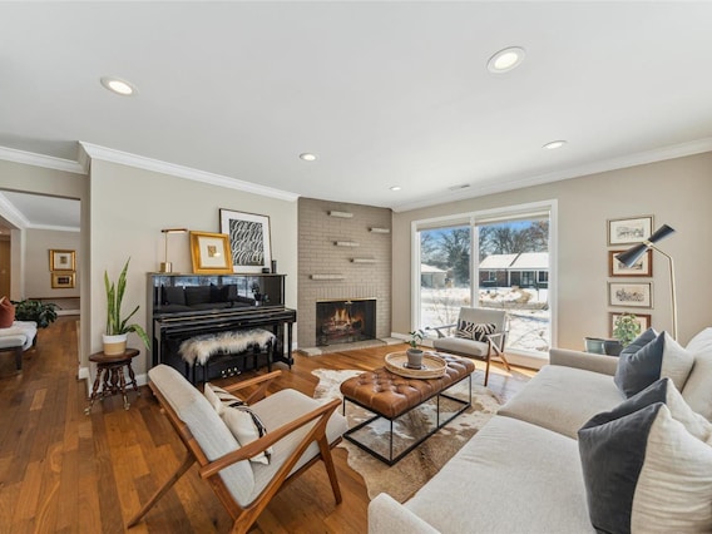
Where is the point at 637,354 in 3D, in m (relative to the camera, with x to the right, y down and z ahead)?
(1.78, 0.55, 1.93)

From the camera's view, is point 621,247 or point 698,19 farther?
point 621,247

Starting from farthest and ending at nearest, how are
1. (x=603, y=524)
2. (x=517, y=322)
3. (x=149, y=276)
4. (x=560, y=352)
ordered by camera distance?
(x=517, y=322)
(x=149, y=276)
(x=560, y=352)
(x=603, y=524)

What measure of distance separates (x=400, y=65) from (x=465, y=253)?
3558mm

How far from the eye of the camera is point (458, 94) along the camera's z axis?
2.05 m

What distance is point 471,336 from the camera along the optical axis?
3838 mm

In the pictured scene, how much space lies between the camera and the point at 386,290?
5855mm

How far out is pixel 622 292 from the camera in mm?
3320

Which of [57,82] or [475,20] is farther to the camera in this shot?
[57,82]

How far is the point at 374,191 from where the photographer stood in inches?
179

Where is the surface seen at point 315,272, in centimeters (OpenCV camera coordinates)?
(-68, 9, 499)

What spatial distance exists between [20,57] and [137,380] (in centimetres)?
299

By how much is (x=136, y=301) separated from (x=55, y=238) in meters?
7.57

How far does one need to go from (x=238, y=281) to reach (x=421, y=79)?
3.06m

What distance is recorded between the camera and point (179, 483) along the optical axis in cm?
180

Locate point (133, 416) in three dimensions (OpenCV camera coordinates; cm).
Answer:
(-194, 130, 258)

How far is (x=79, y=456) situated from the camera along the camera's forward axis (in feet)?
6.60

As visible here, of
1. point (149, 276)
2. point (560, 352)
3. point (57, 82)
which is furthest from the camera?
point (149, 276)

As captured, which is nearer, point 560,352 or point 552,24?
point 552,24

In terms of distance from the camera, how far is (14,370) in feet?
12.0

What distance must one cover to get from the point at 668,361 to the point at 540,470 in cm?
114

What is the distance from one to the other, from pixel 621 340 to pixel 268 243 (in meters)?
4.19

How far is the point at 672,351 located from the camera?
5.75 ft
